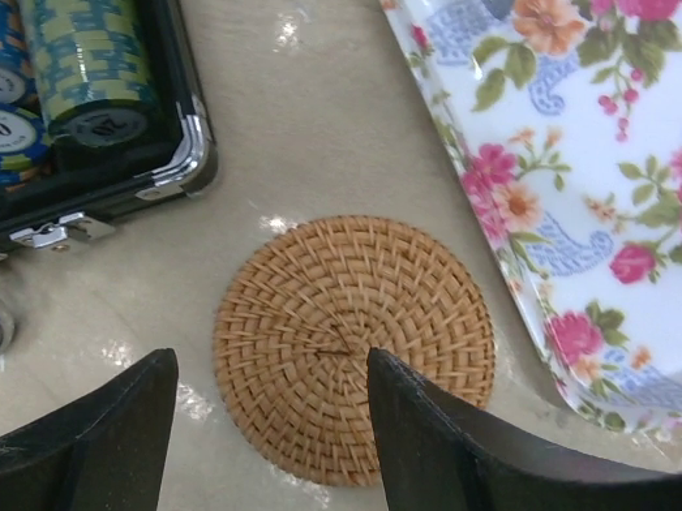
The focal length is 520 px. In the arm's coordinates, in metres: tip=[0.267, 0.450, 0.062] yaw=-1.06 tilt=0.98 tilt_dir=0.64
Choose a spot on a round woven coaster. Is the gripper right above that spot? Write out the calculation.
Round woven coaster: at (341, 286)
Going straight down, the gripper lands at: (291, 358)
Gap right in the image ≈ 0.018 m
Gap up in the image ≈ 0.026 m
Image right, in the arm's axes = (cos(yaw), sin(yaw)) = (cos(-1.06), sin(-1.06)) = (0.489, -0.872)
Image up, in the arm's axes = (-sin(yaw), cos(yaw)) = (0.872, 0.489)
Move = gap right · image right + gap up · image up = 0.018 · (0.489, -0.872) + 0.026 · (0.872, 0.489) = (0.031, -0.003) m
New position = tip + move = (0.267, 0.450) + (0.031, -0.003) = (0.298, 0.447) m
Length of the move = √(0.031² + (-0.003)²) = 0.031 m
Lined up (within 0.02 m)? 0.031 ≥ 0.02, so no
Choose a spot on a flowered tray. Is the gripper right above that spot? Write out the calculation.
Flowered tray: at (553, 90)
Going straight down, the gripper lands at: (291, 358)
Gap right in the image ≈ 0.092 m
Gap up in the image ≈ 0.092 m
Image right, in the arm's axes = (cos(yaw), sin(yaw)) = (cos(-1.06), sin(-1.06)) = (0.489, -0.872)
Image up, in the arm's axes = (-sin(yaw), cos(yaw)) = (0.872, 0.489)
Move = gap right · image right + gap up · image up = 0.092 · (0.489, -0.872) + 0.092 · (0.872, 0.489) = (0.125, -0.035) m
New position = tip + move = (0.267, 0.450) + (0.125, -0.035) = (0.392, 0.415) m
Length of the move = √(0.125² + (-0.035)²) = 0.130 m
Lined up (within 0.02 m)? 0.130 ≥ 0.02, so no
